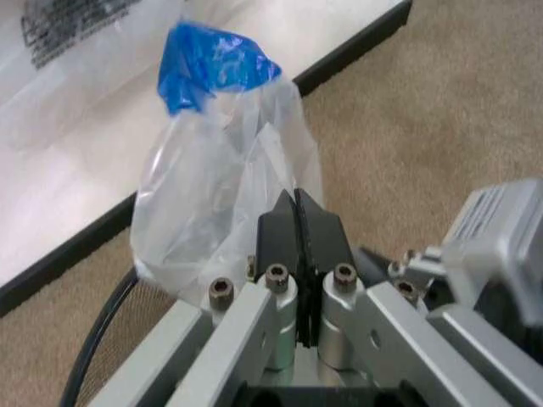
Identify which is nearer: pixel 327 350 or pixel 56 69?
pixel 327 350

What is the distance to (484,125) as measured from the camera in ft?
1.73

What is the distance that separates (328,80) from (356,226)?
0.810 ft

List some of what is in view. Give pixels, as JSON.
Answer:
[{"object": "garbage bag", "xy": [213, 211]}, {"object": "trash bin", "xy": [97, 340]}]

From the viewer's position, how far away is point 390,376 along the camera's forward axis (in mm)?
74

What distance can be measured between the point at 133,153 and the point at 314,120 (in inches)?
13.23

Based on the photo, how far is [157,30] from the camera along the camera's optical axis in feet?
0.99

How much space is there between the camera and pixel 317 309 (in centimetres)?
9.9

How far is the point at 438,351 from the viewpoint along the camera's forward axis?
0.06m

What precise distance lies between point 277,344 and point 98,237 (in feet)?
1.66

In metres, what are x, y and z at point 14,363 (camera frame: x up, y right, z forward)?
(-0.198, -0.427, 0.459)

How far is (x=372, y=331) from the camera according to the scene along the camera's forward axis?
0.261ft

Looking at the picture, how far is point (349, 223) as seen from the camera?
492 mm

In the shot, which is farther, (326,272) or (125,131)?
(125,131)

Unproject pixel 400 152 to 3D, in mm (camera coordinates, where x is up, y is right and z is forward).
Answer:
(77, 249, 525)

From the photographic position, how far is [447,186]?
499mm

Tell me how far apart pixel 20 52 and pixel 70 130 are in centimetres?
7.8

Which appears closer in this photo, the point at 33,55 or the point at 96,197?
the point at 33,55
